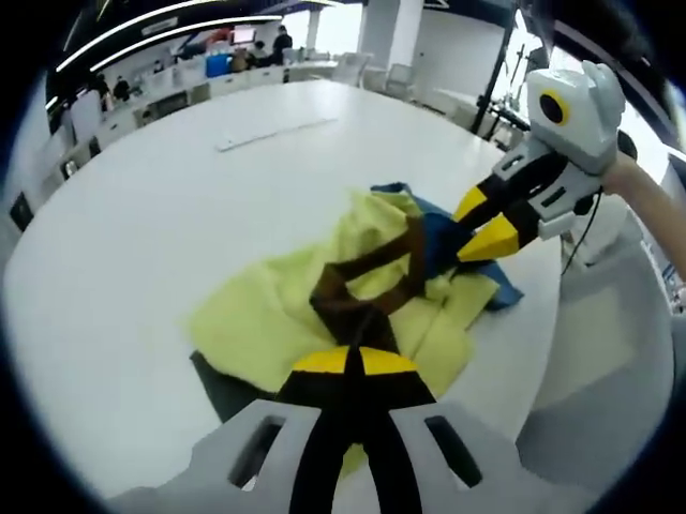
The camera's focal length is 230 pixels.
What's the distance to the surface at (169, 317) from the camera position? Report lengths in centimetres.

15 centimetres.

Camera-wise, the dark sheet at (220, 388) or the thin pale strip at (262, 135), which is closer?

The dark sheet.

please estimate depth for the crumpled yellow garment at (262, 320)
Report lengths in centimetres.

15 centimetres.

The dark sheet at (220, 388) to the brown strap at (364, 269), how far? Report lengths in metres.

0.15 metres.

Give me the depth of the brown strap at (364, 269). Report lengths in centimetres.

19 centimetres.

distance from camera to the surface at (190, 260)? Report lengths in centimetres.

19 centimetres.

